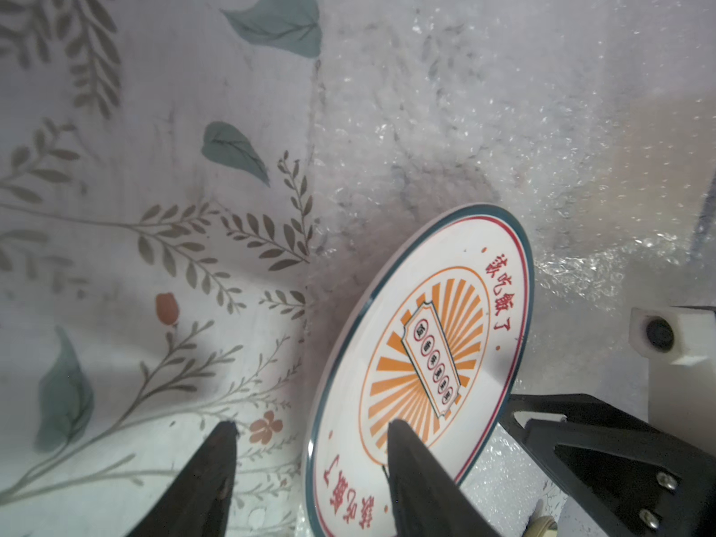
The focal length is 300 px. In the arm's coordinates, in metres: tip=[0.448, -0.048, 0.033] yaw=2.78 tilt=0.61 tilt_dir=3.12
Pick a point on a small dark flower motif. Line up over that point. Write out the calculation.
Small dark flower motif: pixel (266, 426)
Going straight down, the gripper lands at: (284, 391)
Gap right in the picture ≈ -0.008 m
Gap up in the picture ≈ -0.010 m
Picture right, in the arm's axes = (cos(yaw), sin(yaw)) = (cos(2.78), sin(2.78)) = (-0.935, 0.354)
Picture up, in the arm's axes = (-sin(yaw), cos(yaw)) = (-0.354, -0.935)
Move = gap right * picture right + gap up * picture up = -0.008 * (-0.935, 0.354) + (-0.010) * (-0.354, -0.935) = (0.011, 0.007) m
Target = tip + move = (0.448, -0.048) + (0.011, 0.007) = (0.459, -0.041) m
Distance to move = sqrt(0.011^2 + 0.007^2) = 0.013 m
Already lined up (within 0.02 m)? 0.013 < 0.02, so yes
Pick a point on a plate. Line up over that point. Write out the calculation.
Plate: pixel (425, 359)
Going straight down, the gripper lands at: (284, 391)
Gap right in the picture ≈ 0.081 m
Gap up in the picture ≈ -0.013 m, after correcting for the viewing angle (in raw pixels, the point is above the landing spot)
Picture right, in the arm's axes = (cos(yaw), sin(yaw)) = (cos(2.78), sin(2.78)) = (-0.935, 0.354)
Picture up, in the arm's axes = (-sin(yaw), cos(yaw)) = (-0.354, -0.935)
Move = gap right * picture right + gap up * picture up = 0.081 * (-0.935, 0.354) + (-0.013) * (-0.354, -0.935) = (-0.071, 0.041) m
Target = tip + move = (0.448, -0.048) + (-0.071, 0.041) = (0.377, -0.007) m
Distance to move = sqrt((-0.071)^2 + 0.041^2) = 0.082 m
Already lined up (within 0.02 m)? 0.082 >= 0.02, so no
